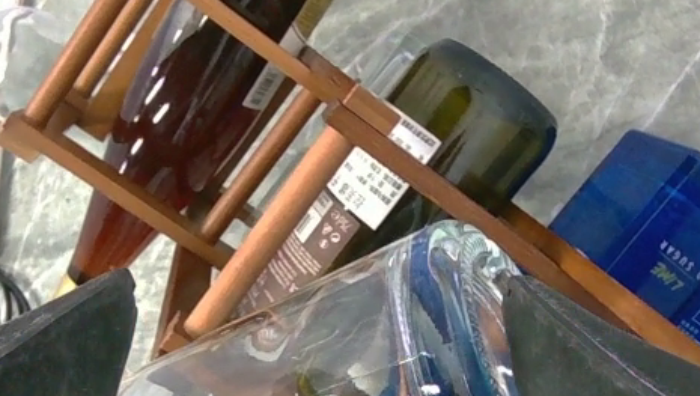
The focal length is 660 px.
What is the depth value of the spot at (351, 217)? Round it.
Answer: 27 centimeters
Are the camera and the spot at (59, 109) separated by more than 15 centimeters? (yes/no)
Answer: Yes
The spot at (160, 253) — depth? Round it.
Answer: 57 centimeters
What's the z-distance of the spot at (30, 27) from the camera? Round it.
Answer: 50 centimeters
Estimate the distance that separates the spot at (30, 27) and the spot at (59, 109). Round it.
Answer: 18 centimeters
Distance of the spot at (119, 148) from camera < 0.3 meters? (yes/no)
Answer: No
